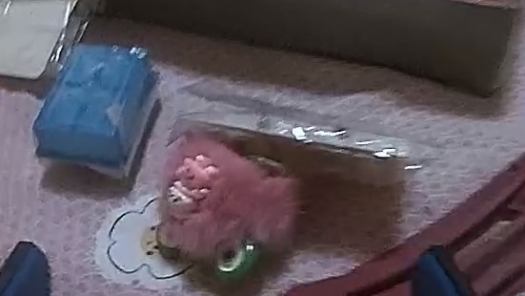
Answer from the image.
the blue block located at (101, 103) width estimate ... 35 mm
